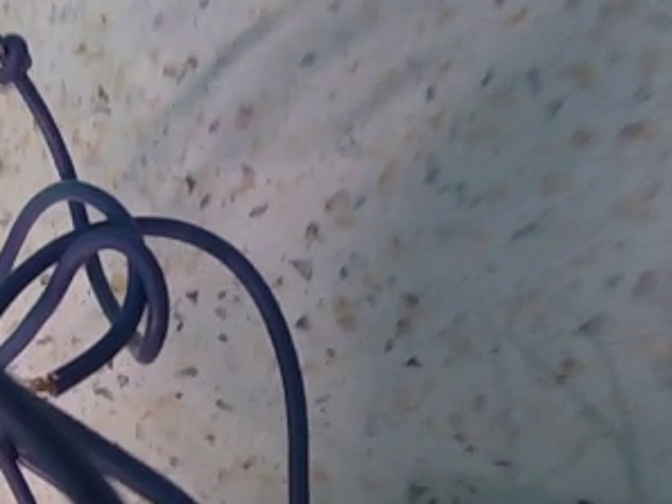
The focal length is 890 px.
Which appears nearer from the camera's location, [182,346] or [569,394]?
[569,394]

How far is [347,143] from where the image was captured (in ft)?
0.368

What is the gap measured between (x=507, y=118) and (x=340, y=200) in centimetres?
2.3

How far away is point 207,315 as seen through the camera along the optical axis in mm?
119

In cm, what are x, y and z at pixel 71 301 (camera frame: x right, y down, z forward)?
(-3.9, 0.7, 13.0)

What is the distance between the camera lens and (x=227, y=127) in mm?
120

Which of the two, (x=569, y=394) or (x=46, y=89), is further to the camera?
(x=46, y=89)

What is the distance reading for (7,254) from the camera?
13.2 centimetres

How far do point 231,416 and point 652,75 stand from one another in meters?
0.066

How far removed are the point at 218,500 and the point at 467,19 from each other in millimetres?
69

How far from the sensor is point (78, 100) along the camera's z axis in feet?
0.436

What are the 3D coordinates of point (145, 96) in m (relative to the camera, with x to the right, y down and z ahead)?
(-0.028, -0.023, 0.127)

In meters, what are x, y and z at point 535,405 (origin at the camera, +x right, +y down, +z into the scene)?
(0.022, 0.017, 0.099)

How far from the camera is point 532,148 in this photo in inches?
4.00

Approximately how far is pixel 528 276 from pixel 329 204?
0.088 ft

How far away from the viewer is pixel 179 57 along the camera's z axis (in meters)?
0.125

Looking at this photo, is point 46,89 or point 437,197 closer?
point 437,197

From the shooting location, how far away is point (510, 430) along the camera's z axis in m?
0.100

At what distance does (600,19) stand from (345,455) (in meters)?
0.059

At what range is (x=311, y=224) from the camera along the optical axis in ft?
0.372

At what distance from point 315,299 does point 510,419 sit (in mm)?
28
